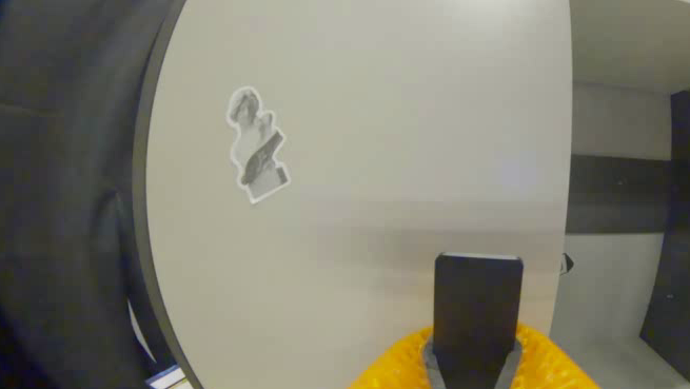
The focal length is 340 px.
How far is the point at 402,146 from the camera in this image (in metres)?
0.067

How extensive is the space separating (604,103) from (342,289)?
17.8cm

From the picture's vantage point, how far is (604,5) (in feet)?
0.187

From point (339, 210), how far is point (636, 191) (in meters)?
0.182

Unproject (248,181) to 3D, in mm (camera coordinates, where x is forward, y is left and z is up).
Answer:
(82, 25, 3)

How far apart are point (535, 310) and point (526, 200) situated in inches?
1.13

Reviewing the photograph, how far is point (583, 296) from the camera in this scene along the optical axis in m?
0.167

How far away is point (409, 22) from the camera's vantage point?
0.063 meters

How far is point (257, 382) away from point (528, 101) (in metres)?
0.125

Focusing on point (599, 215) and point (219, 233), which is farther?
point (599, 215)

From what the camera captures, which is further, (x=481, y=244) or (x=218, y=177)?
(x=218, y=177)

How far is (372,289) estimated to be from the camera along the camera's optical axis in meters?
0.074

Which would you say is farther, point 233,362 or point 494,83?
point 233,362

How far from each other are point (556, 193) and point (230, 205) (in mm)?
77

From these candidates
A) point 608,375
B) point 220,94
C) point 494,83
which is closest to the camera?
point 494,83

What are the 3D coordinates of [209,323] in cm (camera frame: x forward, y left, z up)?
(9.9, 5.0, -4.7)

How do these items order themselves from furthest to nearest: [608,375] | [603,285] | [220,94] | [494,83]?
[603,285], [608,375], [220,94], [494,83]

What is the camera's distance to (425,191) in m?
0.066

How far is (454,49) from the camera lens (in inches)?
2.36

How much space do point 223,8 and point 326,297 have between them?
94mm

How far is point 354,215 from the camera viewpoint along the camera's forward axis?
72 mm

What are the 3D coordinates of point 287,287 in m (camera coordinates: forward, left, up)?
(0.083, 0.016, -0.026)

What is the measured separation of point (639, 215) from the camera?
14.3 centimetres
